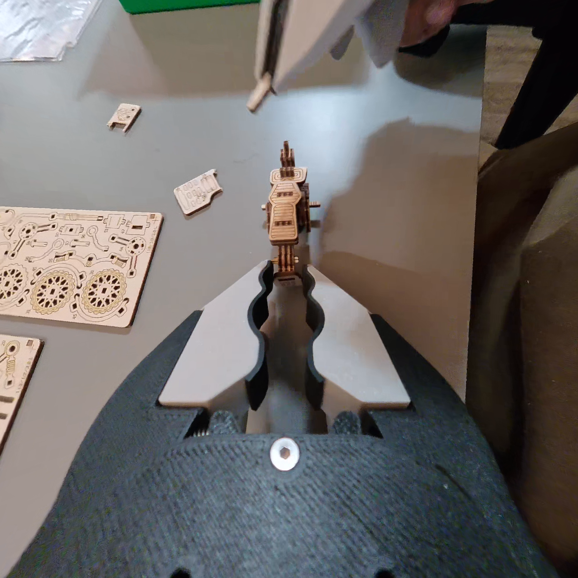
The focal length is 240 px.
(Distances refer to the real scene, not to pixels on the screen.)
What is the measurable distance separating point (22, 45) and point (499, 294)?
0.545 meters

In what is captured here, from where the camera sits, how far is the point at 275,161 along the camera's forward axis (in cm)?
19.8

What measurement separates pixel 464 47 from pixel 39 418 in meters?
0.433

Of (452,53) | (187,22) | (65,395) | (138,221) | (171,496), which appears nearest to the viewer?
(171,496)

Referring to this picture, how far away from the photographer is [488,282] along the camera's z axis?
15.4cm

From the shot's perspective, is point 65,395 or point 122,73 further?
point 122,73

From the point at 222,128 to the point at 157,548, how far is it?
0.257 metres

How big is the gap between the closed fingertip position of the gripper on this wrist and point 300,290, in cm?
2.0

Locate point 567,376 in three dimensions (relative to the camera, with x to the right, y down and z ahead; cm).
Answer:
(12.5, 3.9, 10.9)

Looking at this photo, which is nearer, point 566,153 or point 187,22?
point 566,153

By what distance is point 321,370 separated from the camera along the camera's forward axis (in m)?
0.072

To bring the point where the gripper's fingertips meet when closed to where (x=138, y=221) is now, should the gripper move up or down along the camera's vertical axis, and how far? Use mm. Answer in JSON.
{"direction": "up", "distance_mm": 39}

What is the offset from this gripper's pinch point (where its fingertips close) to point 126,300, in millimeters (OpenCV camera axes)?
(-115, 22, 18)

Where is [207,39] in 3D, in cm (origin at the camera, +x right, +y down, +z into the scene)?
(-8.5, -26.1, 25.4)

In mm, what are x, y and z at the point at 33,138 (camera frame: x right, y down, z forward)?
(-248, -147, 235)

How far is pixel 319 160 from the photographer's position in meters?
0.193

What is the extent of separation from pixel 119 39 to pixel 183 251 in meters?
0.286

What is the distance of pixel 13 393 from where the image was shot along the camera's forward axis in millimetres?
159

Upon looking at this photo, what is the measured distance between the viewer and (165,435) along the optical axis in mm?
57

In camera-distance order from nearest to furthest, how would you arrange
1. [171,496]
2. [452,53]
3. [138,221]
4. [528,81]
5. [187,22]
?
[171,496] < [138,221] < [452,53] < [528,81] < [187,22]

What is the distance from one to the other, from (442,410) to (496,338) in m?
0.114

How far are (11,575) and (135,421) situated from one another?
0.026 metres

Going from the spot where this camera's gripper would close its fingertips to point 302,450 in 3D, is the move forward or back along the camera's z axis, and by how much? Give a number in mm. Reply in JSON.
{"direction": "back", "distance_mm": 101}

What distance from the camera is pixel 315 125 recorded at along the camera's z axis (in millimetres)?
205

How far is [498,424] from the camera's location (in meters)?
0.131

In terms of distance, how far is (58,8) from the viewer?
30.1 centimetres

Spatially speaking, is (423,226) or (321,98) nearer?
(423,226)
